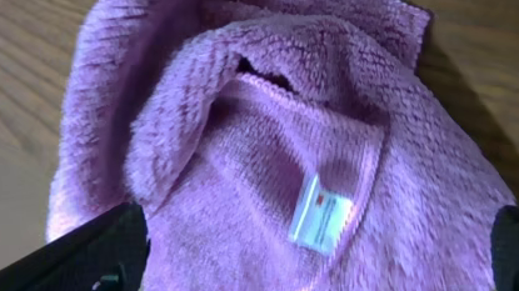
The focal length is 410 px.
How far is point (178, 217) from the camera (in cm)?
17.3
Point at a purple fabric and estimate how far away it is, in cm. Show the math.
Location: (245, 85)
Edge pixels: (61, 130), (459, 129)
Size in pixels = sqrt((459 - 61)^2 + (130 - 129)^2) = 398 px
Physical size: about 13.1 cm
Depth = focal length * physical size / size in pixels = 410 * 13.1 / 398 = 13.5 cm
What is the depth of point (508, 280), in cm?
8.7
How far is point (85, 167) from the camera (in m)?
0.136
